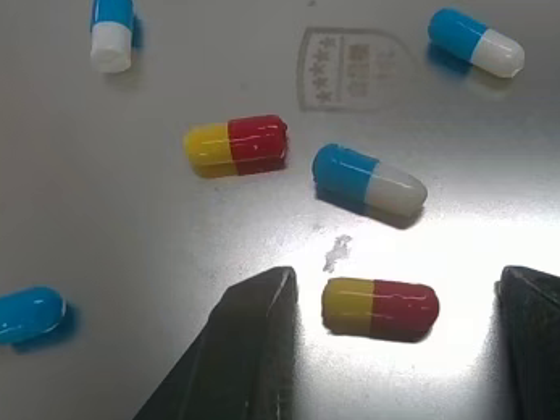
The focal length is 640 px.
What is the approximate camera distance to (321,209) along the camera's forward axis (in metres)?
0.110

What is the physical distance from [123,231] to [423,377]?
2.21 inches

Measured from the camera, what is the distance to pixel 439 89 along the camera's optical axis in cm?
11.6

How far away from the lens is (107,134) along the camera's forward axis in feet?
0.397

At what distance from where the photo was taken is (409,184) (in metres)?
0.104

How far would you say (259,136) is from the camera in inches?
4.33

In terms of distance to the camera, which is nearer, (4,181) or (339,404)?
(339,404)

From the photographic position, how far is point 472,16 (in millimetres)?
122

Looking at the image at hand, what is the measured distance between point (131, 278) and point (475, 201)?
60 mm

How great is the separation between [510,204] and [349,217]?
1.09 inches

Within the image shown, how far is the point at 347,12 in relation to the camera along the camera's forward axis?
4.95 inches

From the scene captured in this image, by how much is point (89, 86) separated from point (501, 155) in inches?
3.06

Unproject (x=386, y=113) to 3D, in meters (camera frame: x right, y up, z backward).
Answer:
(0.020, 0.018, -0.116)

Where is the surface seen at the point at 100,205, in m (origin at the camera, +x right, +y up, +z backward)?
(-0.031, 0.001, -0.115)

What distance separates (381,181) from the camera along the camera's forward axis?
104mm

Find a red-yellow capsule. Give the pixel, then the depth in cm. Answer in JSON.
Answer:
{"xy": [380, 304], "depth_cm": 9.7}

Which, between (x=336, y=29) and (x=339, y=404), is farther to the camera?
(x=336, y=29)
